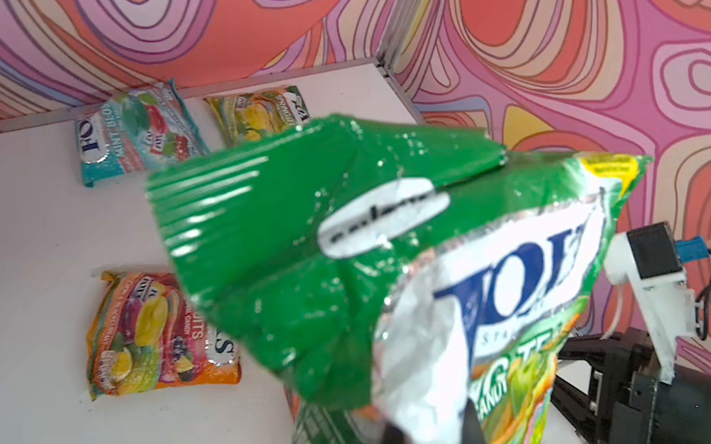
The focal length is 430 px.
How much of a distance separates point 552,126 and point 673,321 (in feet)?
1.51

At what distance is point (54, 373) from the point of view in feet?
1.62

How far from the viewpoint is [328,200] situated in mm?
79

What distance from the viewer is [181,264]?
0.244ft

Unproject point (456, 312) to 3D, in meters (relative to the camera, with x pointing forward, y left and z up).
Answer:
(0.078, -0.019, -0.015)

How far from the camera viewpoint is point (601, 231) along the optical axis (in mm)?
97

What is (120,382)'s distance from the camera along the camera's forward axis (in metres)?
0.47

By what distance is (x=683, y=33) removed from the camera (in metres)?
0.46

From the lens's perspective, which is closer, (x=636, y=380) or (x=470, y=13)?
(x=636, y=380)

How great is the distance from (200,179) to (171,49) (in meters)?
0.69

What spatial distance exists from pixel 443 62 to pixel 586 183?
784 mm

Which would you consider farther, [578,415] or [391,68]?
[391,68]

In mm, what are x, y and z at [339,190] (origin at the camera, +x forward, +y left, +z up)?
(80, 2, 6)

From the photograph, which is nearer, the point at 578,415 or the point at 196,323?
the point at 578,415

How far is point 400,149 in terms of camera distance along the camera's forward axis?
0.275ft

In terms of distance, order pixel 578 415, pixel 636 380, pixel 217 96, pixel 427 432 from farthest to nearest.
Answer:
pixel 217 96, pixel 578 415, pixel 636 380, pixel 427 432

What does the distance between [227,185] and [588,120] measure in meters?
0.66

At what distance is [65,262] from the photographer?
54.7 cm

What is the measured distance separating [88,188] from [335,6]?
47.0 cm

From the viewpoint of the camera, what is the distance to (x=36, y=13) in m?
0.55

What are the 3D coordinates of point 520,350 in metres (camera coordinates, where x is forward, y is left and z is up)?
(0.095, -0.037, -0.027)

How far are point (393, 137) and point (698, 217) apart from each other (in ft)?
2.04

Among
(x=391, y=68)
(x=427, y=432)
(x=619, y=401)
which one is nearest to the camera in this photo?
(x=427, y=432)
